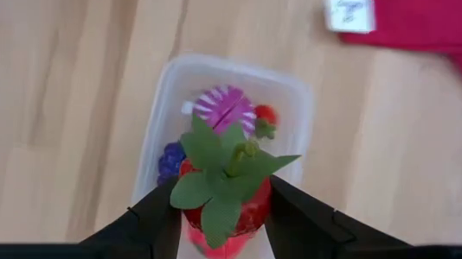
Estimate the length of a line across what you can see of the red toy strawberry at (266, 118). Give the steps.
True span ≈ 2.8 cm
Opposite edges: (266, 105), (266, 136)
Span in the image = 136 − 105 = 31 px
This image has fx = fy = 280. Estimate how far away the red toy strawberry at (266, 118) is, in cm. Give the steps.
Depth = focal length × true span ÷ span in the image = 280 × 2.8 ÷ 31 = 25.3 cm
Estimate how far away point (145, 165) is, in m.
0.27
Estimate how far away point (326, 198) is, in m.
0.27
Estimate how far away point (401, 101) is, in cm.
27.3
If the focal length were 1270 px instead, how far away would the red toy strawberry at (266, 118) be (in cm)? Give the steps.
Depth = focal length × true span ÷ span in the image = 1270 × 2.8 ÷ 31 = 114.7 cm
